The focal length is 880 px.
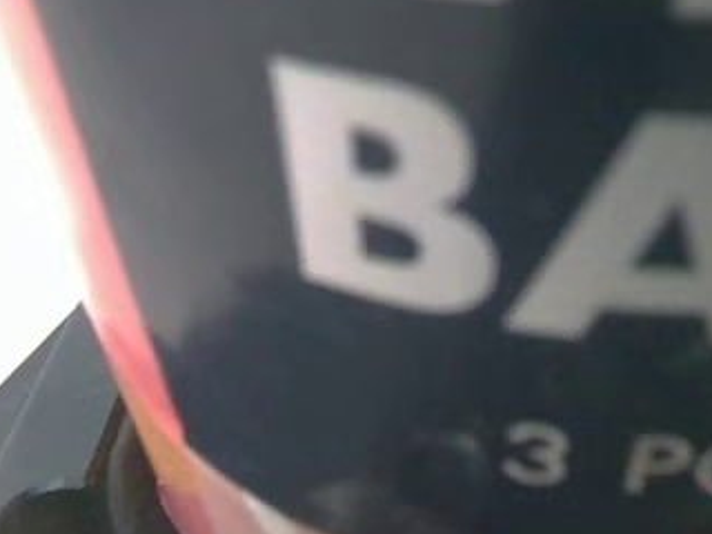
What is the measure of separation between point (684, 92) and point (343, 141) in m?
0.019

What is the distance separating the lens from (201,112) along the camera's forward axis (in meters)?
0.052

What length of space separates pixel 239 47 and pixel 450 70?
0.039ft

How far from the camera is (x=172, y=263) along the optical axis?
2.44 inches

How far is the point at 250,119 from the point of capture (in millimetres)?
50

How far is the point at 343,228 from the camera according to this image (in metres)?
0.053

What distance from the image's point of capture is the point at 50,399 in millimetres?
69

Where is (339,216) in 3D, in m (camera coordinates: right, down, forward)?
(-0.001, -0.003, 0.053)

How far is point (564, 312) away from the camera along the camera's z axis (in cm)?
5.3

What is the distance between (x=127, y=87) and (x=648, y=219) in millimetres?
31

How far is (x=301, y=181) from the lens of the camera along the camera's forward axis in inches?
2.04

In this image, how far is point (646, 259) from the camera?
1.93 inches

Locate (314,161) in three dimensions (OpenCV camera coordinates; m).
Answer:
(-0.002, -0.006, 0.051)

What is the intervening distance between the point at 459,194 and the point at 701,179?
13 millimetres

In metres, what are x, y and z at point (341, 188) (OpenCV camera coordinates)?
(-0.001, -0.005, 0.051)

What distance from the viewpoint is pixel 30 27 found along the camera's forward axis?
55 mm
